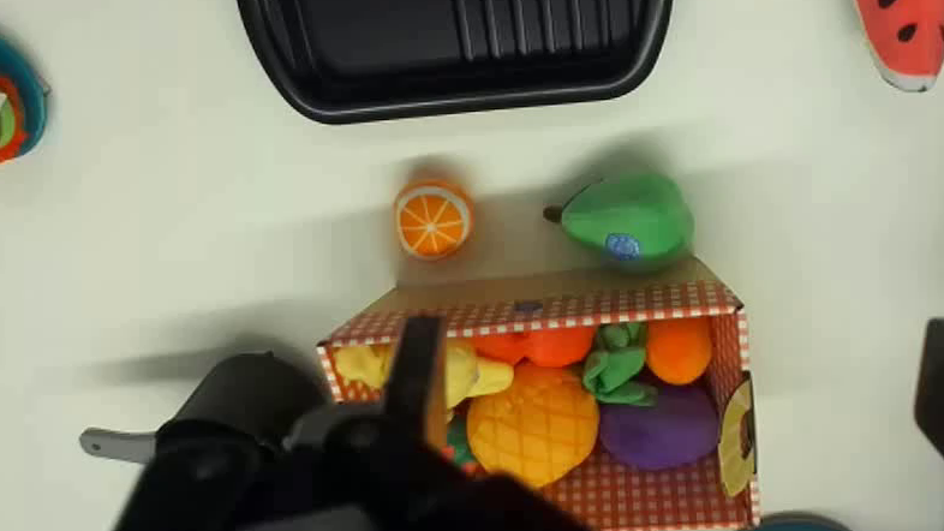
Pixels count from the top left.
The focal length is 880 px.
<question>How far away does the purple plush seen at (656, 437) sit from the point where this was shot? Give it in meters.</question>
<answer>0.604</answer>
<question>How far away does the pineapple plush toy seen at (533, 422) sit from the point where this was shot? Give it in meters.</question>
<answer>0.592</answer>
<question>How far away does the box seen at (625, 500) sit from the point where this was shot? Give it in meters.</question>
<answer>0.620</answer>
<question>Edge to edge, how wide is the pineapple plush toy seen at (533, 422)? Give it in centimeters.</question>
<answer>9.0</answer>
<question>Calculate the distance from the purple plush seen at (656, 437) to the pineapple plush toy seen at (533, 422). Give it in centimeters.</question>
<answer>8.6</answer>
